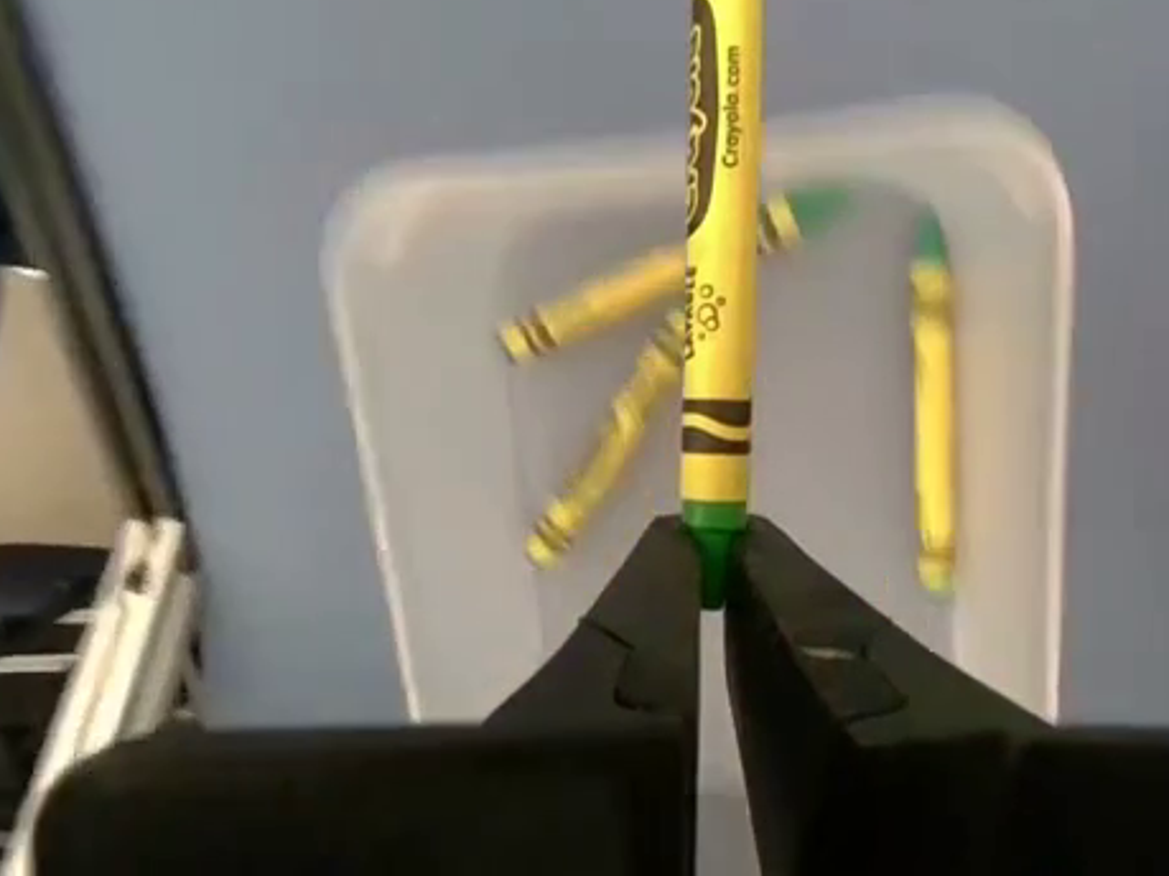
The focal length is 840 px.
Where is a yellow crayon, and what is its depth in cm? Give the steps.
Pixel: (930, 268)
Edges: (931, 215), (937, 591)
Size in pixels = √((937 - 931)² + (591 - 215)²) = 376 px
Real size ≈ 9.0 cm
Distance = focal length × real size / size in pixels = 840 × 9.0 / 376 = 20.1 cm
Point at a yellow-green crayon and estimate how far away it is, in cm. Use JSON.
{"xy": [607, 299], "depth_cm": 20.0}
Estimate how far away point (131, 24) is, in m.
0.21
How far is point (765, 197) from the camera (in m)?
0.20
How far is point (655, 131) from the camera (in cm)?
19.5
